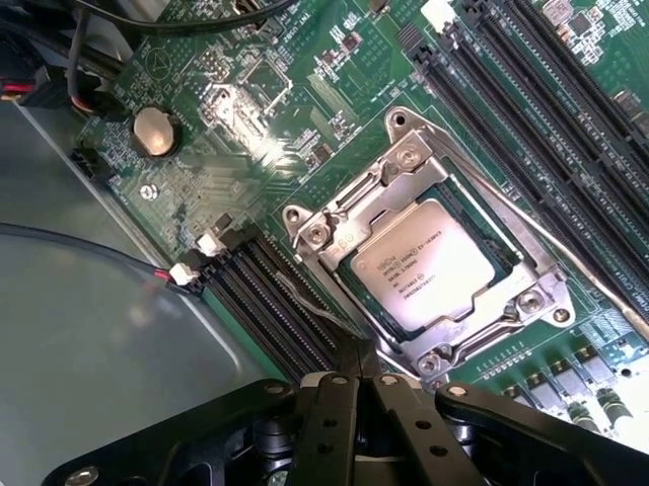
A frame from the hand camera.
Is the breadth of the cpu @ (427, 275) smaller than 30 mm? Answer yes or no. no
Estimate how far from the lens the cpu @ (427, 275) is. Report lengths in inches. It's about 6.0 in away.
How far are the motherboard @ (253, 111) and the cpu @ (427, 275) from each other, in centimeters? Around 9.6 cm, point to point.
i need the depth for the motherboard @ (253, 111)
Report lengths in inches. Maybe 6.4 in.
